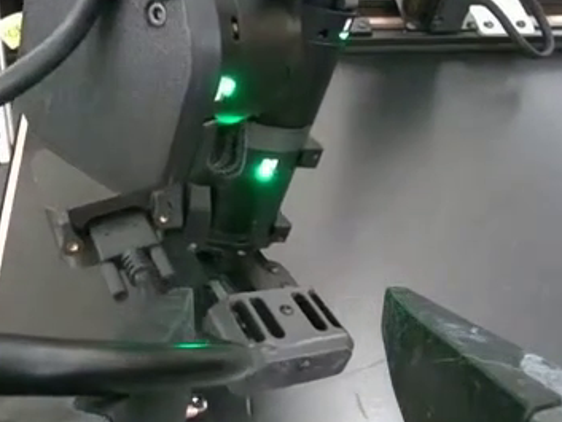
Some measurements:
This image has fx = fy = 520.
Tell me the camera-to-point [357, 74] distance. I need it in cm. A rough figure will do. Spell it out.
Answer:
Forty-six centimetres.
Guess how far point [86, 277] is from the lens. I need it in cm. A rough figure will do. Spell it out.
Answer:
Thirty-two centimetres.
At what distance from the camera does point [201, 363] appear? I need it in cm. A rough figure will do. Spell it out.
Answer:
Eight centimetres.
